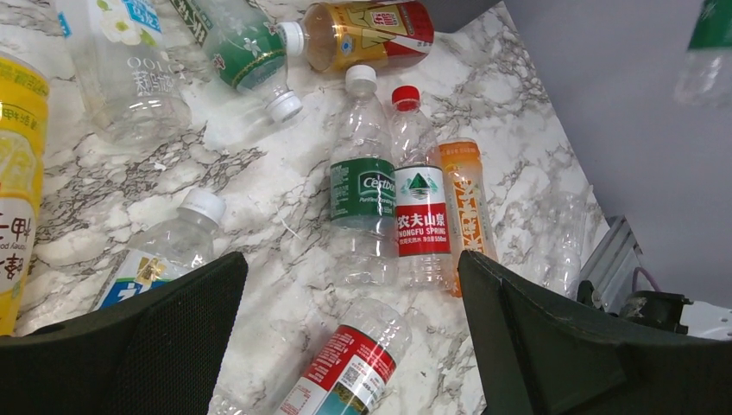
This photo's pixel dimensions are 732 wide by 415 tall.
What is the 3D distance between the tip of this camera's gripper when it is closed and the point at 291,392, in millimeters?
200

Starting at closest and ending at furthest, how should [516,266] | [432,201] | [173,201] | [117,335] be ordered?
[117,335]
[173,201]
[432,201]
[516,266]

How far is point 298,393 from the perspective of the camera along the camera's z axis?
28.9cm

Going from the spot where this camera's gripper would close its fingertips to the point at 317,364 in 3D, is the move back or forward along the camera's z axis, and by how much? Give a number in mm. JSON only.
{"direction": "forward", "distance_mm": 156}

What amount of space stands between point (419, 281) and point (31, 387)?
1.079 ft

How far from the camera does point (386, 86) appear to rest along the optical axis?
463 mm

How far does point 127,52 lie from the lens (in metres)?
0.25

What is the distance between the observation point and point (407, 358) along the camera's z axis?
1.308 feet

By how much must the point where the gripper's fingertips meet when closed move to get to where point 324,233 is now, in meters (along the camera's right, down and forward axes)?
(-0.038, 0.002, 0.226)

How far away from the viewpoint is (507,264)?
1.711ft

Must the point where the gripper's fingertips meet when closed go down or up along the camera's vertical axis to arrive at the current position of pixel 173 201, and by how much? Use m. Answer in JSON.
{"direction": "up", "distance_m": 0.027}

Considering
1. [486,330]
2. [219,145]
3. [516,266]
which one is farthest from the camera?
[516,266]

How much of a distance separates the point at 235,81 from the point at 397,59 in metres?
0.19

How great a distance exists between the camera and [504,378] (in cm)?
10.4

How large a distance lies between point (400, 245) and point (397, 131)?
0.412 ft

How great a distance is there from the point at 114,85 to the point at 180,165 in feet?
0.27

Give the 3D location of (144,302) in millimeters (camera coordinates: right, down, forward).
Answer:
(-56, 22, 93)

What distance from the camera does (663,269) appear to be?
0.73 m

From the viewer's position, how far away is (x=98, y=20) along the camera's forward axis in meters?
0.24

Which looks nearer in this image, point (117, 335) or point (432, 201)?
point (117, 335)

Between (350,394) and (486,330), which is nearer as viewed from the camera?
(486,330)

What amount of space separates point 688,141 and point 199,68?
730mm

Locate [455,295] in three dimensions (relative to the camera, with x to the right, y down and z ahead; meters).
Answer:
(0.096, 0.092, 0.417)

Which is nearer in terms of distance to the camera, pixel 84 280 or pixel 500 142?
pixel 84 280

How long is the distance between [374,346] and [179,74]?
11.38 inches

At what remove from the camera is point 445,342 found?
0.43 meters

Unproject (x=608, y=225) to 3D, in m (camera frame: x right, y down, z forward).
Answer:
(0.470, 0.025, 0.728)
